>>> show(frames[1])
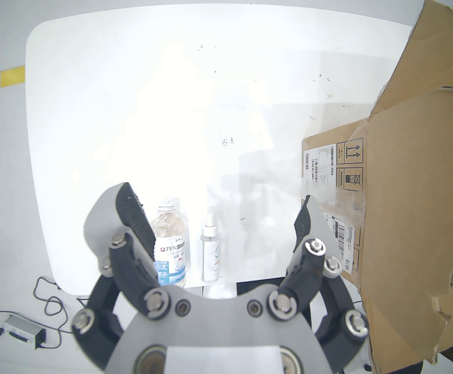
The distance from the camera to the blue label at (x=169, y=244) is 11.9 inches.
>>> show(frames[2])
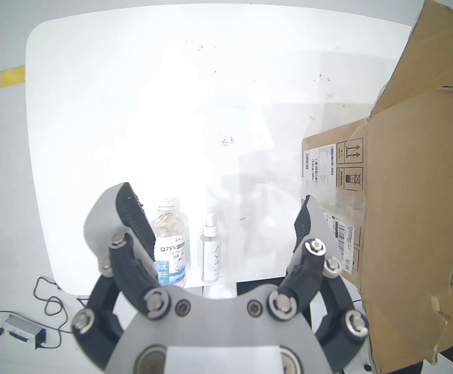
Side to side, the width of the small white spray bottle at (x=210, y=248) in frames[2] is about 1.4 inches.
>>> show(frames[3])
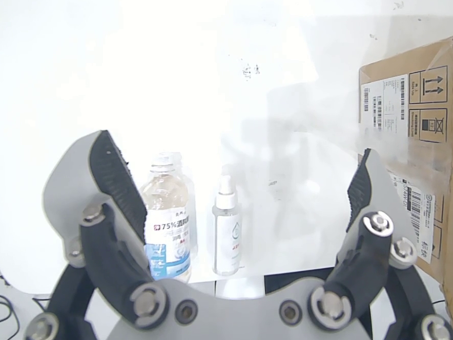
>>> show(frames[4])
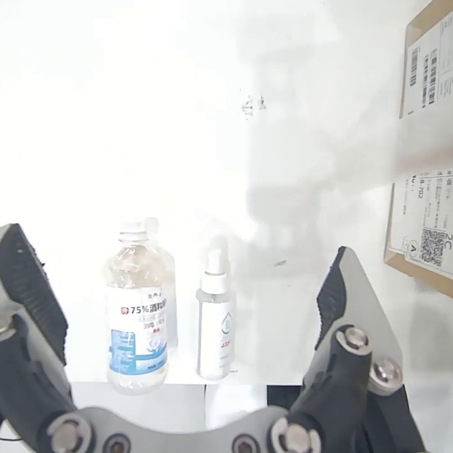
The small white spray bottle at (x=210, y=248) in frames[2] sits 13.1 inches from the camera.
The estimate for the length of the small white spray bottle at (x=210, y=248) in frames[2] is 6.0 inches.
